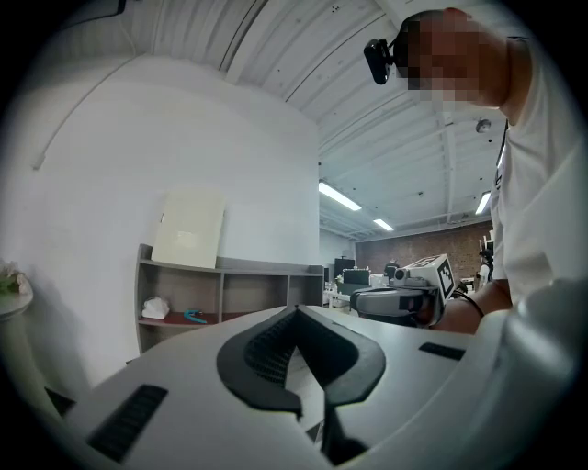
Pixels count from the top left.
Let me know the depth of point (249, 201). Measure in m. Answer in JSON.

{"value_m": 0.742}

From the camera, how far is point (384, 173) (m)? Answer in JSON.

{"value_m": 2.089}

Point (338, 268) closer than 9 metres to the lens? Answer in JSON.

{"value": true}

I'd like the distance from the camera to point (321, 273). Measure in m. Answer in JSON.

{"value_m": 0.833}

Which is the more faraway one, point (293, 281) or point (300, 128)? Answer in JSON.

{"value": "point (300, 128)"}

